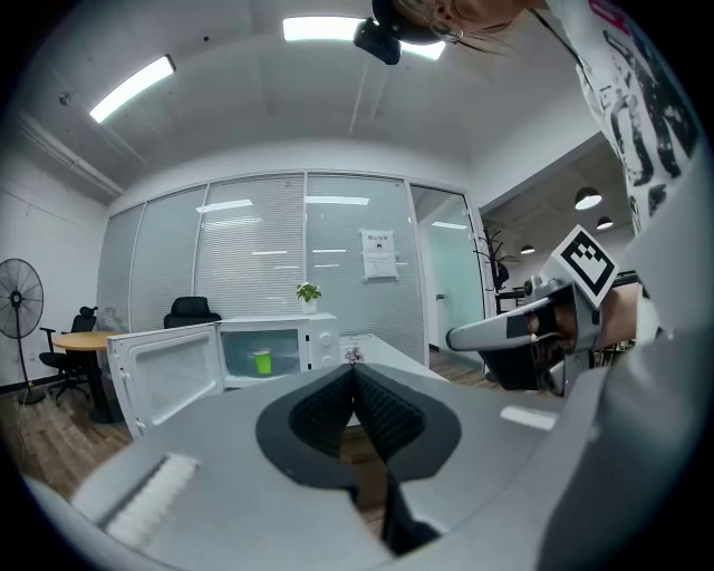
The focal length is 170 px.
How far off is pixel (x=391, y=191) from pixel (x=281, y=234)? [cm]
Answer:
The distance is about 126 cm.
What's the depth of pixel (x=460, y=312) in this frame? [cm]
Answer:
Close to 200 cm.
Work out how far pixel (x=201, y=311) is from the camera's viewpoint. [cm]
Answer:
Pixel (x=201, y=311) sits about 110 cm away.
How far is pixel (x=281, y=234) from me, looking through this camera? [cm]
Answer:
That's 145 cm.
